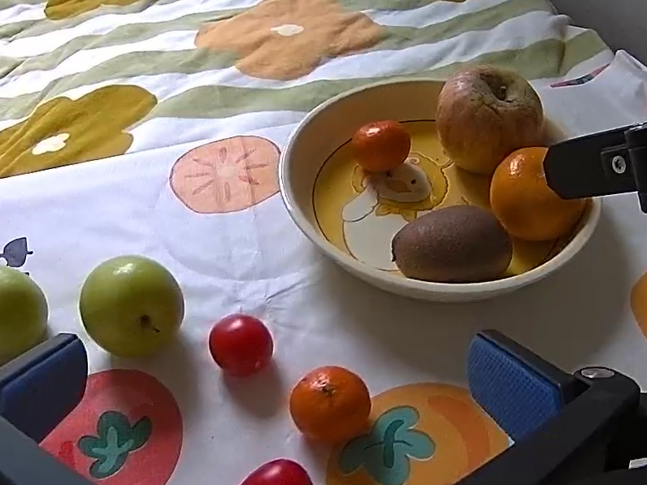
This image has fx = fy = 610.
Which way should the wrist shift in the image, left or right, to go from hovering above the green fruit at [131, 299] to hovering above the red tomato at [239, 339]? right
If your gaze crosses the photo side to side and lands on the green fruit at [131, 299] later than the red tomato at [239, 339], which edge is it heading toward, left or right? left
